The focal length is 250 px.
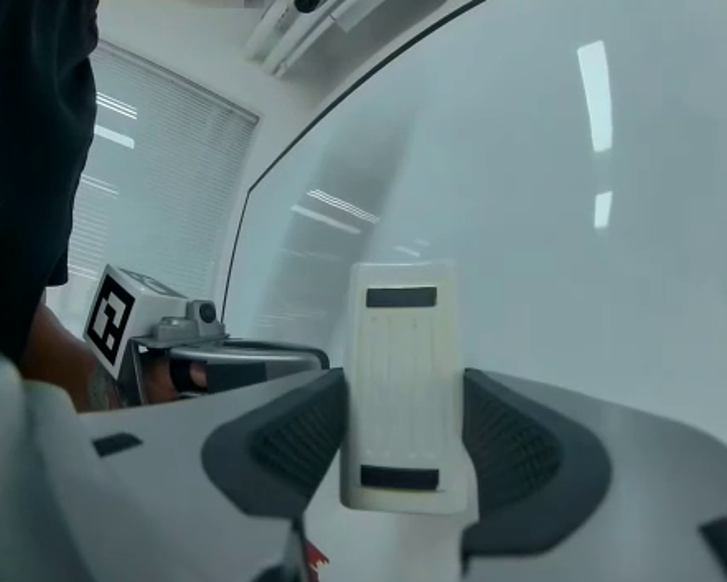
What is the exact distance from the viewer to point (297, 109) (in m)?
1.330

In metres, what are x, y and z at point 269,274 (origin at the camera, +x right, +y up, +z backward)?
(-0.195, 0.031, -0.512)

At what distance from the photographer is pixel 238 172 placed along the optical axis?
1.149 metres

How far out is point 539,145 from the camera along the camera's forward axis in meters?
0.146

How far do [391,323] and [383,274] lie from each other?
23 millimetres

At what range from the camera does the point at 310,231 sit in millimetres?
401

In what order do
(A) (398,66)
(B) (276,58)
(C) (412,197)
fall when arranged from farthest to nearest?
(B) (276,58), (A) (398,66), (C) (412,197)

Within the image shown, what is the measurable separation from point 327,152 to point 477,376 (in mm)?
452

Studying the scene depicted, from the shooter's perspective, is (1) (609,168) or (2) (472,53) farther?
(2) (472,53)

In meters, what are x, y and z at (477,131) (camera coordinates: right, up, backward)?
(0.107, 0.152, -0.191)

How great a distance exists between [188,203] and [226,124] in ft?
1.600

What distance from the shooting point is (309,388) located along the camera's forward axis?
8.6 centimetres

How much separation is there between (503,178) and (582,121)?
8.2 cm

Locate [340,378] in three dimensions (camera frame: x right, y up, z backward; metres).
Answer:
(-0.010, -0.037, -0.105)

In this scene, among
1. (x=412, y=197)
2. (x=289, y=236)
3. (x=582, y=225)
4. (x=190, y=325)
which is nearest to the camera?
(x=582, y=225)

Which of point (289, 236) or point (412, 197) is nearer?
point (412, 197)

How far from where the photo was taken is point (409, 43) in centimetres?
29.5

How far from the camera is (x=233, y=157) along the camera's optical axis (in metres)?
1.130

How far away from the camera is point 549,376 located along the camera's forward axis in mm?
134

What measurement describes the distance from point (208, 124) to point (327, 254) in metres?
1.288

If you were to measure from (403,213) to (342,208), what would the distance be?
0.122 meters

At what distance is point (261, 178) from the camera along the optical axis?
0.764 m

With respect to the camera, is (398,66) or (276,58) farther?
(276,58)
